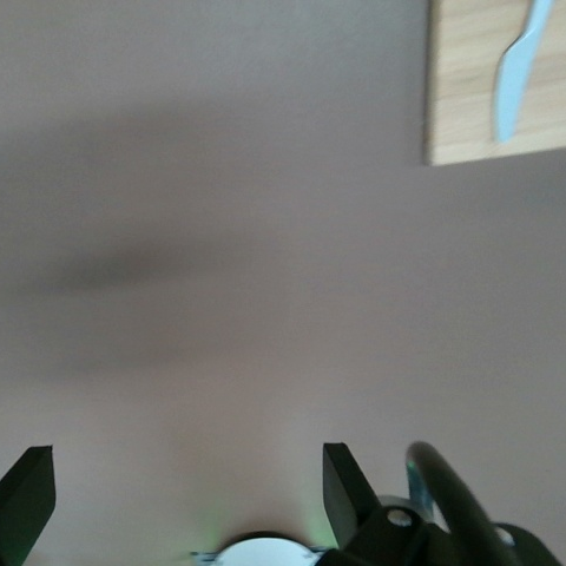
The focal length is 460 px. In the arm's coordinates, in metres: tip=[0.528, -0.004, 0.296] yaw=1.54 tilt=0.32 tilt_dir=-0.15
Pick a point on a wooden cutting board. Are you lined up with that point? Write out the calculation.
Wooden cutting board: pixel (473, 32)
Spot straight below the gripper: (215, 215)
Offset right in the image ≈ 0.205 m
Offset up in the image ≈ 0.150 m
Image right, in the arm's axes = (cos(yaw), sin(yaw)) = (cos(1.54), sin(1.54)) = (0.031, 1.000)
Image up, in the arm's axes = (-sin(yaw), cos(yaw)) = (-1.000, 0.031)
Move = offset right · image right + offset up · image up = 0.205 · (0.031, 1.000) + 0.150 · (-1.000, 0.031) = (-0.144, 0.210) m
Target = tip + move = (0.528, -0.004) + (-0.144, 0.210) = (0.384, 0.206) m
Distance to move = √((-0.144)² + 0.210²) = 0.255 m
Lined up (within 0.02 m)? 0.255 ≥ 0.02, so no
